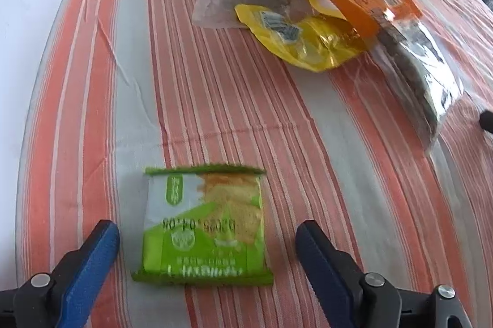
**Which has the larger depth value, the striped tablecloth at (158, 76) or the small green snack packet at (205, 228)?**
striped tablecloth

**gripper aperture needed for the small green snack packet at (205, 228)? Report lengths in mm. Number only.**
51

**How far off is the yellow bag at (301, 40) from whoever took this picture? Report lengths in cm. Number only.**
14.3

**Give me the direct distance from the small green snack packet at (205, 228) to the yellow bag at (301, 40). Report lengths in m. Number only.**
0.115

